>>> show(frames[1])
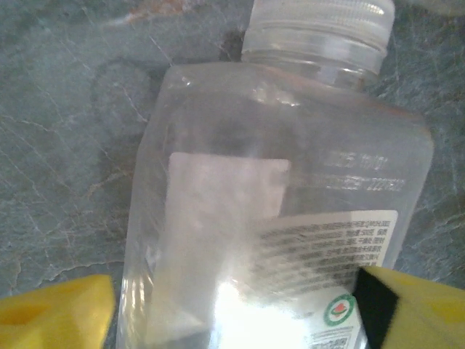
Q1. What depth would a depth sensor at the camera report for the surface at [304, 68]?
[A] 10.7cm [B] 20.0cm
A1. A

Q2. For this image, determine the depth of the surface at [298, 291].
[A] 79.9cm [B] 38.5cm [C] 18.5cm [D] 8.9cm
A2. D

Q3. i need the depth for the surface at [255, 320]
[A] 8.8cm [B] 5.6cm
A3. A

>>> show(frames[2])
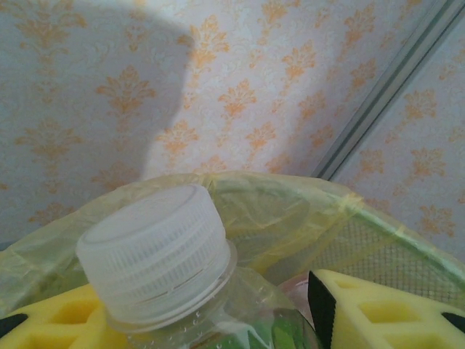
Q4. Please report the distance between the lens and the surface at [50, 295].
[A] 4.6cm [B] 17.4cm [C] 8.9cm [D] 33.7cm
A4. C

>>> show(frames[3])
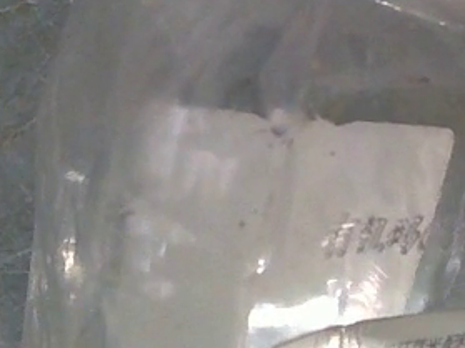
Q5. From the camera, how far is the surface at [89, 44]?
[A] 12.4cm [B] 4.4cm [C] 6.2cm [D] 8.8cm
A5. A

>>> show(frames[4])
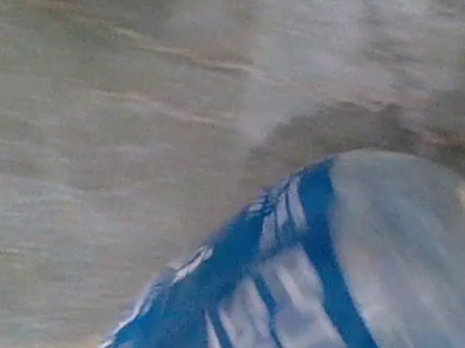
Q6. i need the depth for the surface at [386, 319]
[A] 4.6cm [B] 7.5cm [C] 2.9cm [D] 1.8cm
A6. B

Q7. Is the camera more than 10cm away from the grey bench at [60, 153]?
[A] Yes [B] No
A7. A

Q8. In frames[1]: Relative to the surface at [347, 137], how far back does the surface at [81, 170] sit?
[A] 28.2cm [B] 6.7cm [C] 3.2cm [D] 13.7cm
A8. C

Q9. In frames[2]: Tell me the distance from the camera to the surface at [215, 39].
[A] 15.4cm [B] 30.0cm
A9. B

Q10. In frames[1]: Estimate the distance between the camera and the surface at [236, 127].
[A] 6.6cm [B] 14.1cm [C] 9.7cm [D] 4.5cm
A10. C

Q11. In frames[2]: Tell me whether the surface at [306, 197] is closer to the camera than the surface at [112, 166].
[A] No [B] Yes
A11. B

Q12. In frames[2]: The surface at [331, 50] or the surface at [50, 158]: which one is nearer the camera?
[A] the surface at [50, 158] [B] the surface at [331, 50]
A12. A

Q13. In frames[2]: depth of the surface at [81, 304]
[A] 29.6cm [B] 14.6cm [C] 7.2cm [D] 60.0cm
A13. C

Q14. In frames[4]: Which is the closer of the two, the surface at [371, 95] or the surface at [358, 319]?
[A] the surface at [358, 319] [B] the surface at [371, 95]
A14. A

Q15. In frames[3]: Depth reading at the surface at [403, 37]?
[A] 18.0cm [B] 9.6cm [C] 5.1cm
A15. B

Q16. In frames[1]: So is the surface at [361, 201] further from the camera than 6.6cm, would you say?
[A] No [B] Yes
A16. B

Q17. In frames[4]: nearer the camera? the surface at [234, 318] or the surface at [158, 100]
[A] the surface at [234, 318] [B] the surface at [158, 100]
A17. A

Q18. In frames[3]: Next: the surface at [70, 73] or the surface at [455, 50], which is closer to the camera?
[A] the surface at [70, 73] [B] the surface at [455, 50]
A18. B

